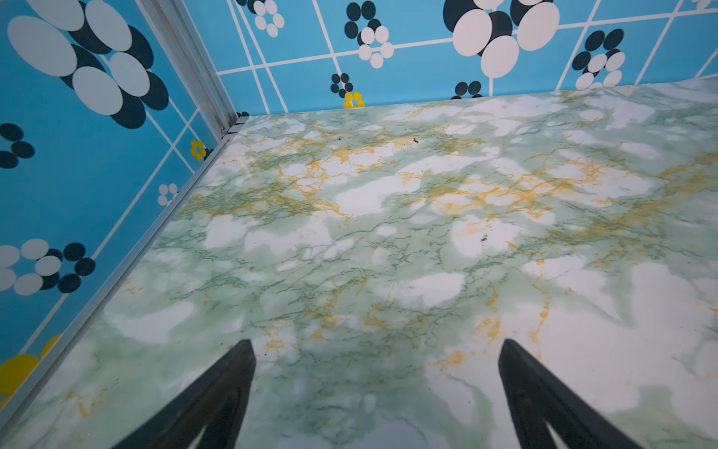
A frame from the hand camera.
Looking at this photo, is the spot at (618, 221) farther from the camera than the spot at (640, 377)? yes
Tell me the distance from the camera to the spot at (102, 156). 0.286 m
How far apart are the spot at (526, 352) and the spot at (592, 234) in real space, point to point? 0.179 m
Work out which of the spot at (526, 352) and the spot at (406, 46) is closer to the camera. the spot at (526, 352)
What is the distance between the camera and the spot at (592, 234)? 0.207 m
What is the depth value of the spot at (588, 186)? 0.243 m
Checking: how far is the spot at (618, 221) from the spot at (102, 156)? 0.527 m
